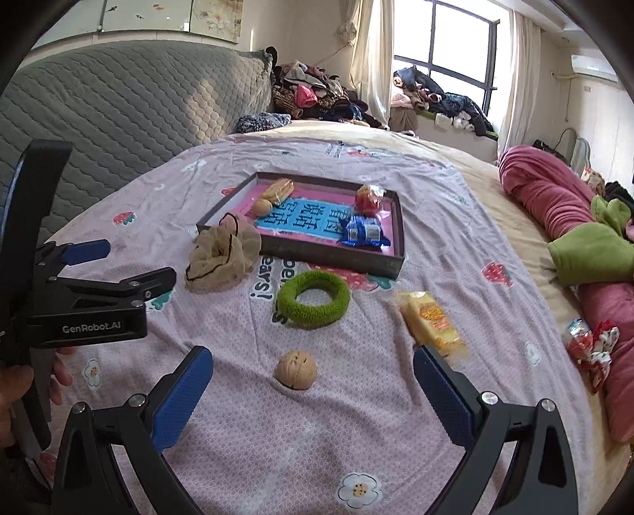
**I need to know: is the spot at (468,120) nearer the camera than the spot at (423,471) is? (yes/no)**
no

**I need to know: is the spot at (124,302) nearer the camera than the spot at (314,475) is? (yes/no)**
yes

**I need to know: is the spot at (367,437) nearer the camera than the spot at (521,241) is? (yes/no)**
yes

